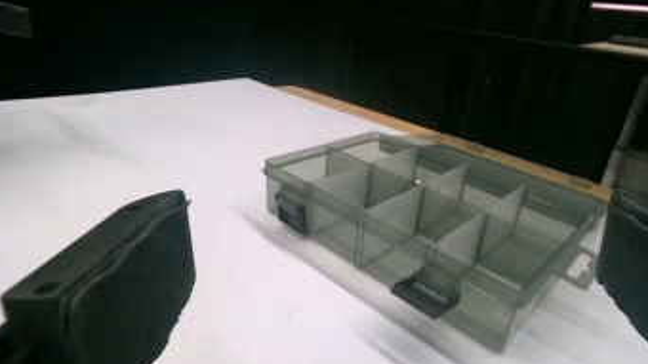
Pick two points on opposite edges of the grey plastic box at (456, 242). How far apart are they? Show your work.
Real size ~ 21.0 cm
Opposite edges: (267, 176), (583, 287)
Size in the image = sqrt((583 - 267)**2 + (287 - 176)**2) = 335 px
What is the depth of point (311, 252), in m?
0.28
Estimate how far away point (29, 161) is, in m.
0.36
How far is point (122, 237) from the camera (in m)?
0.07
